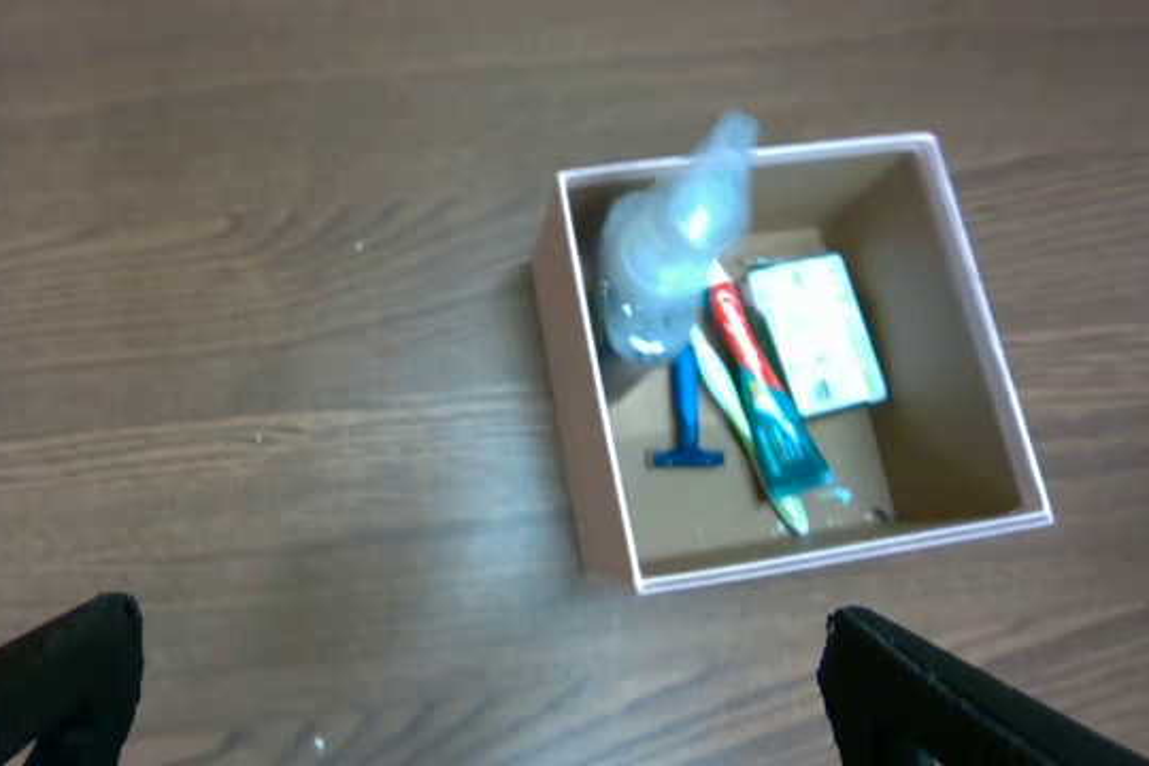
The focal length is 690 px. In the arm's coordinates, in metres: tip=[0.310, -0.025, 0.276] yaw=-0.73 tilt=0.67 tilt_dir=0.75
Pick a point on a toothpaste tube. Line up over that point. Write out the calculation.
Toothpaste tube: pixel (794, 469)
Where the gripper would land: (449, 556)
Offset right in the picture ~ 0.183 m
Offset up in the picture ~ 0.046 m
Picture right, in the arm's axes = (cos(yaw), sin(yaw)) = (cos(-0.73), sin(-0.73)) = (0.745, -0.667)
Picture up, in the arm's axes = (-sin(yaw), cos(yaw)) = (0.667, 0.745)
Move = offset right * picture right + offset up * picture up = 0.183 * (0.745, -0.667) + 0.046 * (0.667, 0.745) = (0.167, -0.088) m
Goal = tip + move = (0.310, -0.025) + (0.167, -0.088) = (0.477, -0.113) m
Length of the move = sqrt(0.167**2 + (-0.088)**2) = 0.189 m
Lined up to begin with (within 0.02 m)? 0.189 >= 0.02, so no
